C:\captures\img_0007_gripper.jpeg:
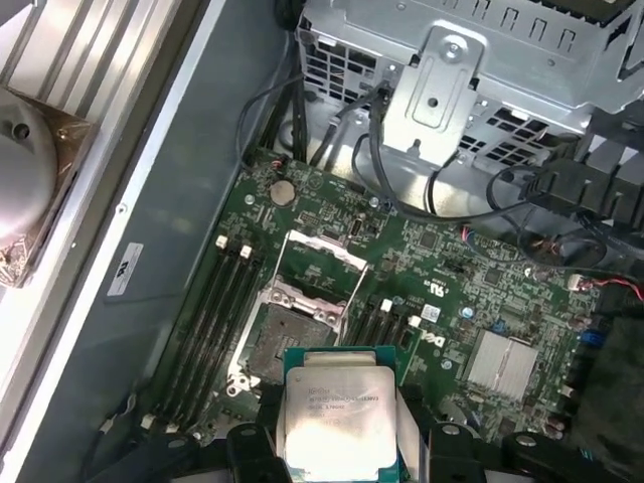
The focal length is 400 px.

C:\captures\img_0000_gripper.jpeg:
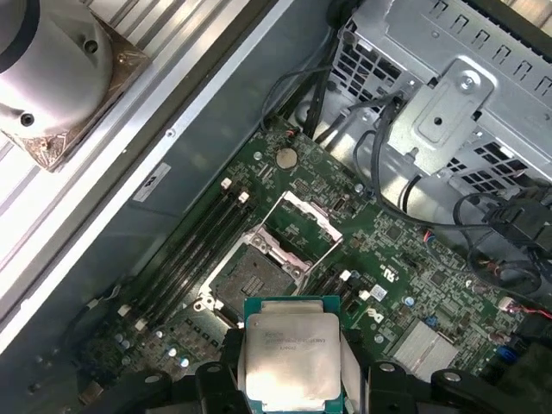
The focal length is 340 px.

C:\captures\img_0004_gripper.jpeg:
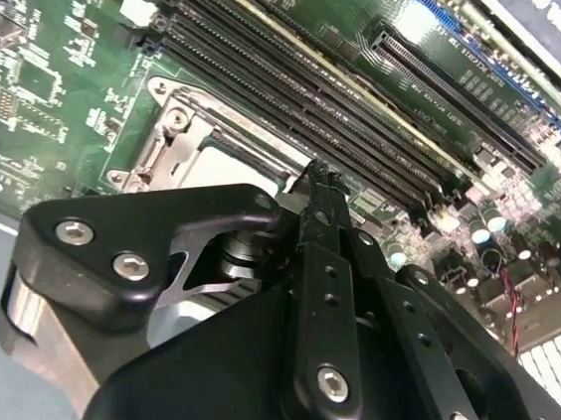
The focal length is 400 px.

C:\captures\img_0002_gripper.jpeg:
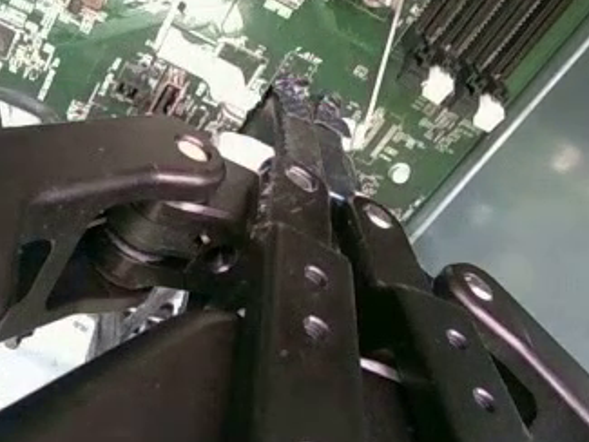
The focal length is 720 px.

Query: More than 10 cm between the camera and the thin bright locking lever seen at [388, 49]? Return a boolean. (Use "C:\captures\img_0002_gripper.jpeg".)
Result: true
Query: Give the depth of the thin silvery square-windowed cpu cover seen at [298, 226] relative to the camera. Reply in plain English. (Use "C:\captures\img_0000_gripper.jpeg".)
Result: Estimated at 32.3 cm.
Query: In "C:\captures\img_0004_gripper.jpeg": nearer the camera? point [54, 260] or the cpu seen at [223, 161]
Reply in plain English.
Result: Point [54, 260] sits closer.
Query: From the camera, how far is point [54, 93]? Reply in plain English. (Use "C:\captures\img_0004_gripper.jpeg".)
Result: 17.2 cm from the camera.
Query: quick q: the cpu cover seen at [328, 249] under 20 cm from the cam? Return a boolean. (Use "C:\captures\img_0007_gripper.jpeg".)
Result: false
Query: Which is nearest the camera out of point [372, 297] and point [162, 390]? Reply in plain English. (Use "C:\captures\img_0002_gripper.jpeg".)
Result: The nearer one is point [162, 390].
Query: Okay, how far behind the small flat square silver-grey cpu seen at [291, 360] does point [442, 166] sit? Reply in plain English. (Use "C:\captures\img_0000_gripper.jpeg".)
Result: by 9.0 cm
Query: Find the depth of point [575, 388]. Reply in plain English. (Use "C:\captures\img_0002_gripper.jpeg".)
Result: It's about 10.8 cm away.
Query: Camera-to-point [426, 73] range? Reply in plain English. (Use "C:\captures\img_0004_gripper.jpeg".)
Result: Roughly 14.1 cm from the viewpoint.
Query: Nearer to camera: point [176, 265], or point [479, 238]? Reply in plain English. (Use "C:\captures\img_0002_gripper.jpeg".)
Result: Point [176, 265], I think.
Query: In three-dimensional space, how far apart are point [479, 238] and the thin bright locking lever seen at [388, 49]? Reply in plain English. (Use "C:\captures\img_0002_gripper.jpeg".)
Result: They're about 6.8 cm apart.
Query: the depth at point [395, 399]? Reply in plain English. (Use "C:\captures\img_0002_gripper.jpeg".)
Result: Depth: 9.0 cm.
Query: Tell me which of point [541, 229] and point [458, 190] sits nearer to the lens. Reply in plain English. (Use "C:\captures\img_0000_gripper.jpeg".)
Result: Point [541, 229], I think.
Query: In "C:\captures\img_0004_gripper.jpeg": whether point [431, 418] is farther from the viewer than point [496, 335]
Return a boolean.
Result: false
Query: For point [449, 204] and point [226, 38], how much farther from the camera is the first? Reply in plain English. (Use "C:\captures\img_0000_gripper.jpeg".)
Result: My estimate is 15.4 cm.
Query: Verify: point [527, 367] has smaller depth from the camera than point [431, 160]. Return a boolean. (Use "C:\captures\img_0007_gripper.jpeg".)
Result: false
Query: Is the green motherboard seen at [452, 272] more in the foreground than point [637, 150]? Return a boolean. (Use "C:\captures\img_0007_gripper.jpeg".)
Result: false
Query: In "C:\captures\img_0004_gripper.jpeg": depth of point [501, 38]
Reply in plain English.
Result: It's roughly 7.7 cm from the lens.
